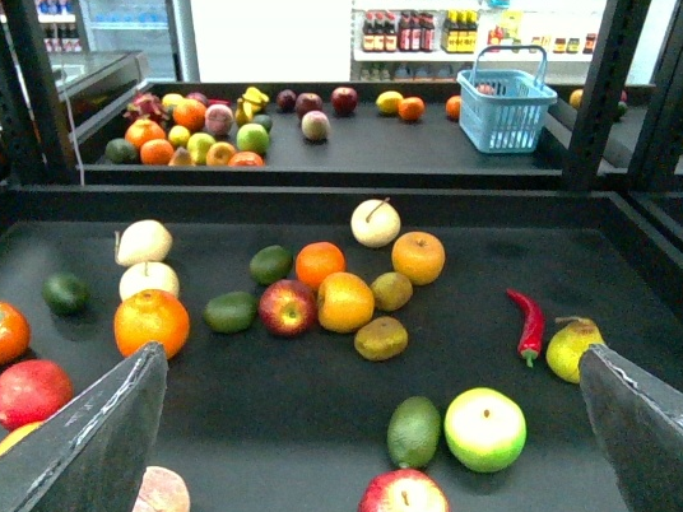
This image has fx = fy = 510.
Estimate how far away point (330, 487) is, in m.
0.524
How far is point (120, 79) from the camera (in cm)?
159.6
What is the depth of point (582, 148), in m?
0.962
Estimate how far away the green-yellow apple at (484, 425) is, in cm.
51.6
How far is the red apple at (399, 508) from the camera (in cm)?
44.3
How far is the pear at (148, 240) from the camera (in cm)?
81.4
